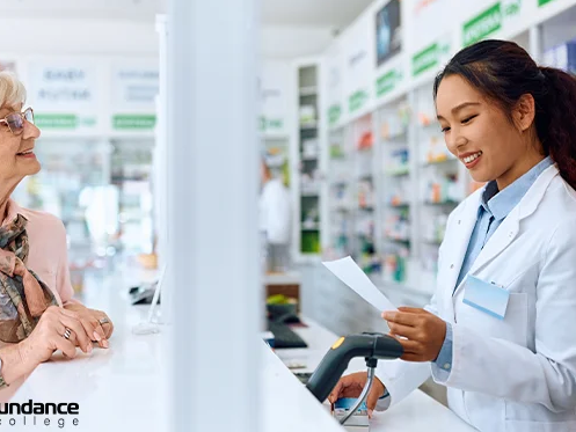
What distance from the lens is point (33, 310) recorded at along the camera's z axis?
3.66 feet

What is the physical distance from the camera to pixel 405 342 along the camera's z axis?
4.13 feet

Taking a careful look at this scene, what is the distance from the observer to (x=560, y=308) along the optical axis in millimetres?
1382

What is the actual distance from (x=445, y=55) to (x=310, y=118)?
11.4 feet

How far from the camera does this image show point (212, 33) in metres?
0.63

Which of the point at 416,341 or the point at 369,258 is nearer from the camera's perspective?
the point at 416,341

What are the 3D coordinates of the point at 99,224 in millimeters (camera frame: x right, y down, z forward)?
(-514, 22, 1736)

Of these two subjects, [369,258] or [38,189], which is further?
[369,258]

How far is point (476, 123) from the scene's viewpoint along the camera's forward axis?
5.00ft

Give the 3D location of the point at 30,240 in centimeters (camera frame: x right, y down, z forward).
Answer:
(-46, 4, 114)

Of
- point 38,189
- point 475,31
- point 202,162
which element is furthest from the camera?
point 475,31

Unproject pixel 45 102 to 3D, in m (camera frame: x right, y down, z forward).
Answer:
(-0.44, -0.21, 1.15)

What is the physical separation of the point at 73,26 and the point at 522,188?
515 cm

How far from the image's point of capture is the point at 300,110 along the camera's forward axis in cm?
785

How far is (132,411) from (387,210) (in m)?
5.26

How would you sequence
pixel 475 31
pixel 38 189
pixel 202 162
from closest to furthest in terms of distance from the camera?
pixel 202 162 → pixel 38 189 → pixel 475 31

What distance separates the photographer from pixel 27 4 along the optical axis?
398cm

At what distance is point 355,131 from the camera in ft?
22.8

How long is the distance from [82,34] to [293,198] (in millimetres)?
3103

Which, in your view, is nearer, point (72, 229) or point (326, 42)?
point (72, 229)

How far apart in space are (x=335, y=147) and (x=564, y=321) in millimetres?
6336

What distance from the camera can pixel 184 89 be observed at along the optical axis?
0.62 m

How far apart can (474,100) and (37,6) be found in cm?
394
